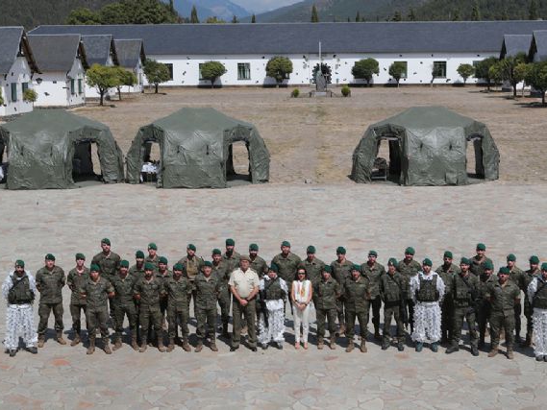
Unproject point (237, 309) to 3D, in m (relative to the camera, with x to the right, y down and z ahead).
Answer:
(-0.54, 1.59, 11.87)

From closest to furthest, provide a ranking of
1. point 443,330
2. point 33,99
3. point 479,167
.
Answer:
1. point 443,330
2. point 479,167
3. point 33,99

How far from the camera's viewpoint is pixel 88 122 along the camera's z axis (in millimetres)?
26433

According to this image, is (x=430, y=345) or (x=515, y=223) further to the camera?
(x=515, y=223)

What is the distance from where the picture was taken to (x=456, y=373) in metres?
10.7

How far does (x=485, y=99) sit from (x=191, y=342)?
52.8m

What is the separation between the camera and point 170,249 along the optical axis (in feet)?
56.6

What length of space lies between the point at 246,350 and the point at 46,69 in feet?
161

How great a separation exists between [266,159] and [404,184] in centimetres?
462

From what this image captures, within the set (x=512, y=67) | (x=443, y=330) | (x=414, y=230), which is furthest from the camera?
(x=512, y=67)

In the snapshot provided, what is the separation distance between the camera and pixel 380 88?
256 feet

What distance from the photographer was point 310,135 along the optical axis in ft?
125

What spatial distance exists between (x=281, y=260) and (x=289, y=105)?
44922mm

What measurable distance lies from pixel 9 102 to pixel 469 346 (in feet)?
136

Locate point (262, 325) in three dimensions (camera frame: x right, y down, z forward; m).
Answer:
(-0.16, 1.84, 11.99)

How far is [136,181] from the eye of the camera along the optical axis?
84.6ft

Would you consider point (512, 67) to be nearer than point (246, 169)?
No

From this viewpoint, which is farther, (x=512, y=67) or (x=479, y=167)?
(x=512, y=67)

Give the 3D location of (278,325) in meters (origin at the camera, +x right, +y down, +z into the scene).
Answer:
(0.07, 1.82, 11.84)

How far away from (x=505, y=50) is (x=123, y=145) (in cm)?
5053

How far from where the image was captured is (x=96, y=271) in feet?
38.5

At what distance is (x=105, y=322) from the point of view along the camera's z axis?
1171 cm

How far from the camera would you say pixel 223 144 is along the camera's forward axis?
2493 centimetres
